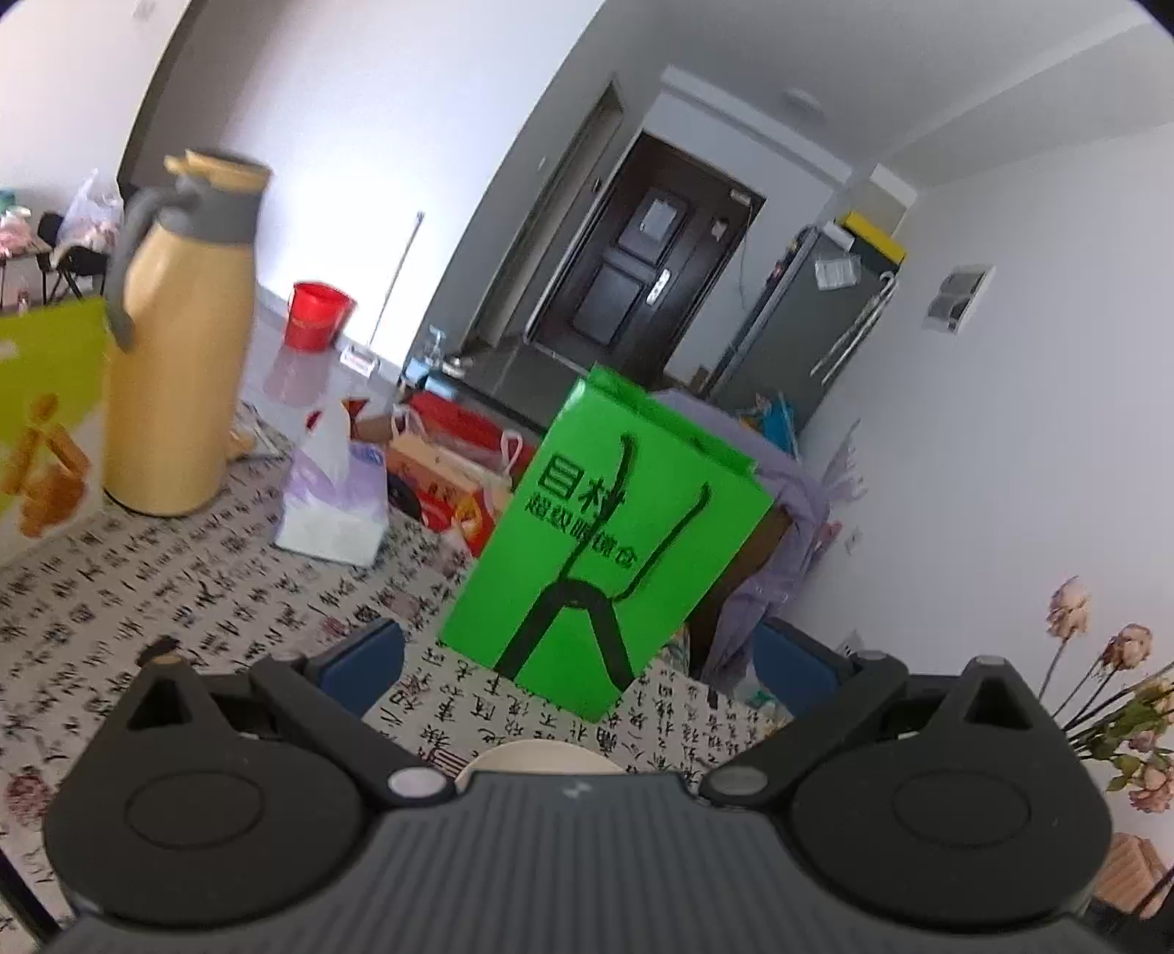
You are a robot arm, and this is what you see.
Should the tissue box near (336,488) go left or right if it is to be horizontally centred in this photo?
right
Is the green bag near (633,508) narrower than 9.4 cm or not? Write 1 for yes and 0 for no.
0
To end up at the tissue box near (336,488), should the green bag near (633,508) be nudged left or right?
left
